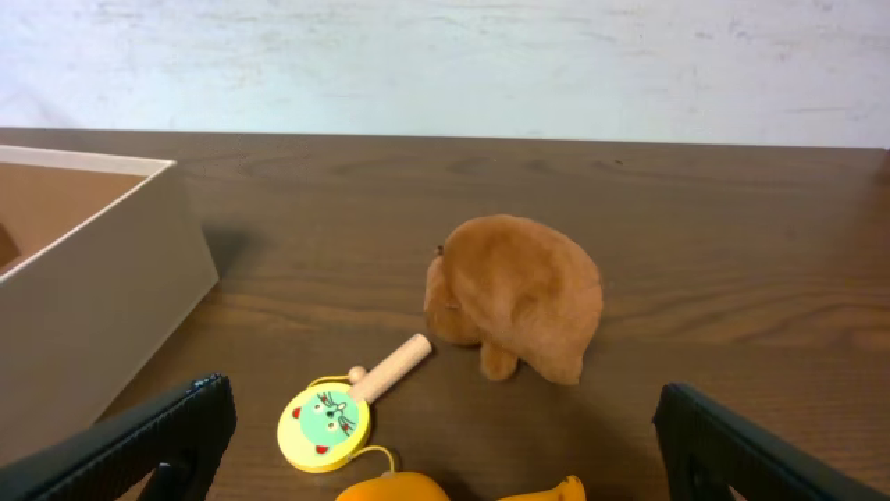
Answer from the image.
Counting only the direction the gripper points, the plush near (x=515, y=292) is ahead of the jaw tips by 14.2 cm.
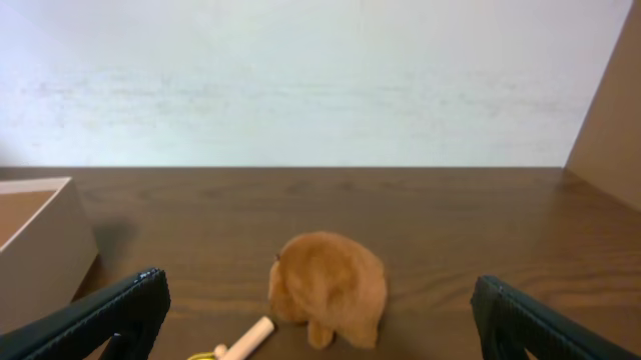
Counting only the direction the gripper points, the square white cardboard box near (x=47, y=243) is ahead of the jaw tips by 16.7 cm.
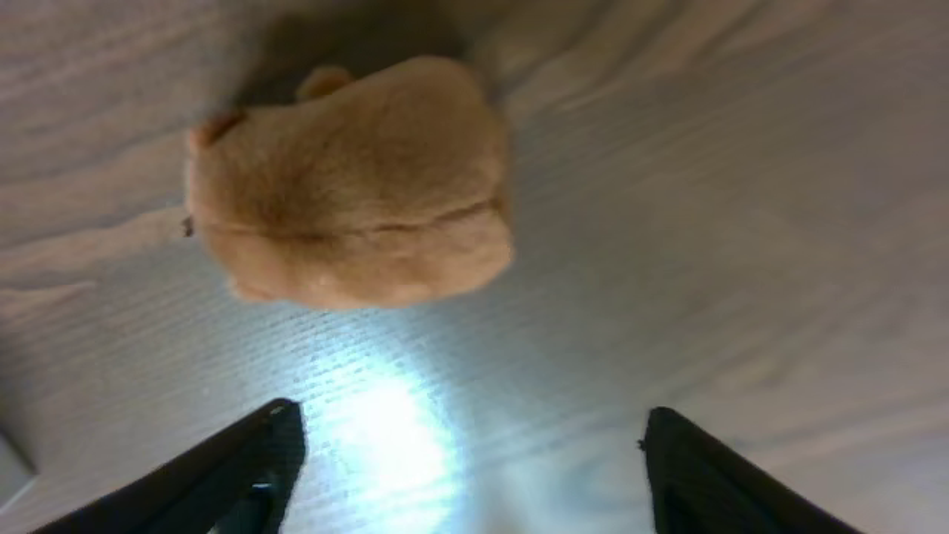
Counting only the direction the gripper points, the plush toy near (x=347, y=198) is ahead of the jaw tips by 6.7 cm.
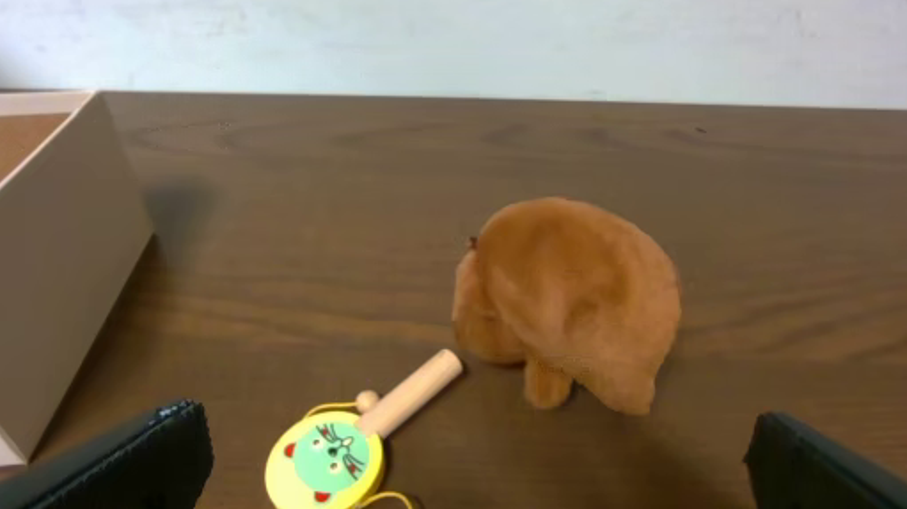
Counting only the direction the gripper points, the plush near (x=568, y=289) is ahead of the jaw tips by 14.3 cm.
